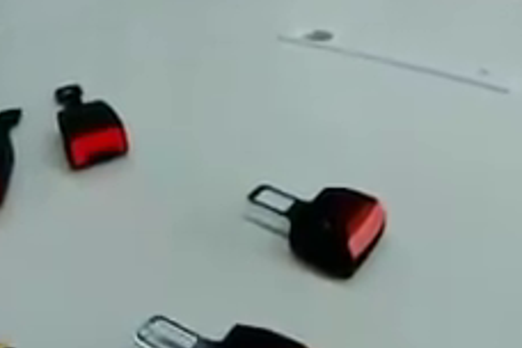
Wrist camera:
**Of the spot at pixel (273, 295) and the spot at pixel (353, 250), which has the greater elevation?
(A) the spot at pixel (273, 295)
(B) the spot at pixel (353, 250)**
B

